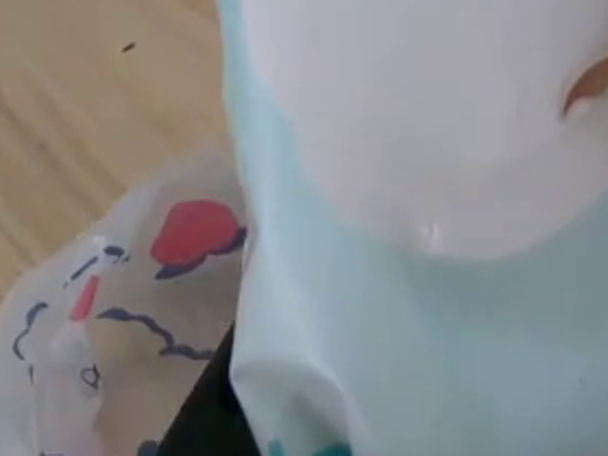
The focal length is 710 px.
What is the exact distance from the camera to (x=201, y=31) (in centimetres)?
39.3

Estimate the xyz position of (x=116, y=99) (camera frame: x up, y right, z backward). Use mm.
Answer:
(61, -86, -365)

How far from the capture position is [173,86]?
0.368 meters

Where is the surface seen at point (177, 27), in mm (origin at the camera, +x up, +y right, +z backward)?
(105, -64, -396)

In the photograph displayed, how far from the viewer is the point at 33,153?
0.346 metres

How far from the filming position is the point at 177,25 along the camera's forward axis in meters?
0.397

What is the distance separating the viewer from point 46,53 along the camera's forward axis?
15.35 inches

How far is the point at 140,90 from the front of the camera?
368mm

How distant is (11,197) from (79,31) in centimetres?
11.2

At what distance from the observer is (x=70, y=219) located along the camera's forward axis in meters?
0.321

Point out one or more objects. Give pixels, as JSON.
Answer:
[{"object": "bag", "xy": [66, 382]}, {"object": "pack", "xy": [504, 162]}]

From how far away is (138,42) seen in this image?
1.282ft

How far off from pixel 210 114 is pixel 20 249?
10.0 centimetres
